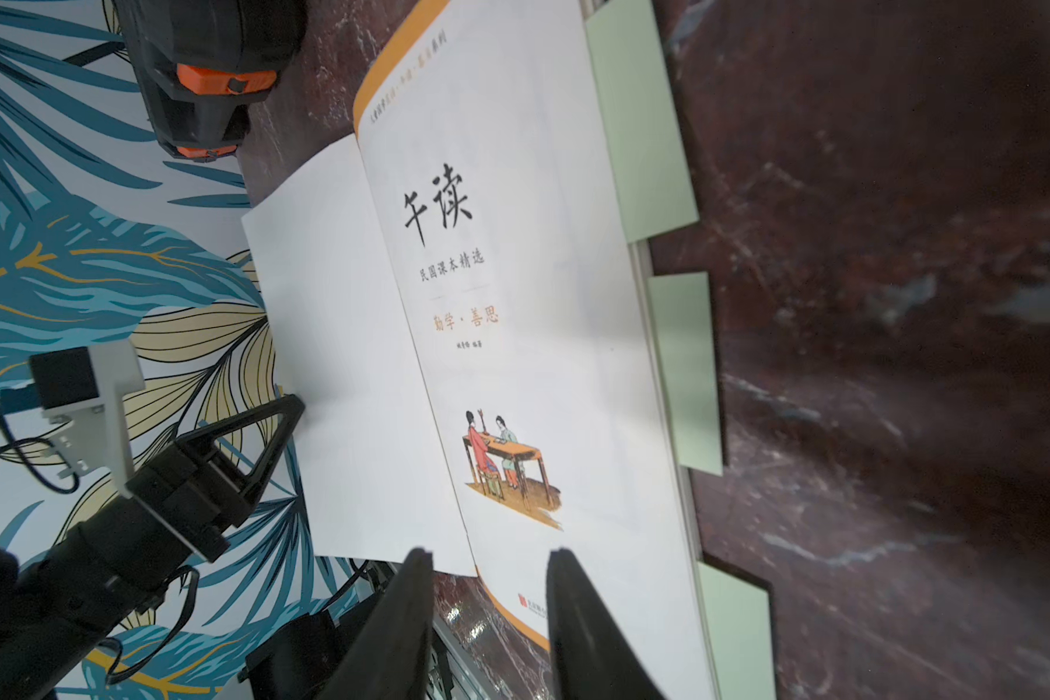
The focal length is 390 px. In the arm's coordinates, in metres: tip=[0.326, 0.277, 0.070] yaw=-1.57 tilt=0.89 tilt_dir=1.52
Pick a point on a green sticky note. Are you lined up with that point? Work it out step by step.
Green sticky note: at (631, 76)
Spot straight below the gripper: (629, 461)
Error right in the image ≈ -0.016 m
Error up in the image ≈ 0.101 m
Image right, in the arm's axes = (cos(yaw), sin(yaw)) = (cos(-1.57), sin(-1.57)) = (0.001, -1.000)
Image up, in the arm's axes = (-sin(yaw), cos(yaw)) = (1.000, 0.001)
Move = error right · image right + error up · image up = -0.016 · (0.001, -1.000) + 0.101 · (1.000, 0.001) = (0.101, 0.016) m
Target = tip + move = (0.326, 0.277) + (0.101, 0.016) = (0.427, 0.293) m
Distance to move = √(0.101² + 0.016²) = 0.102 m
Lined up (within 0.02 m)? 0.102 ≥ 0.02, so no
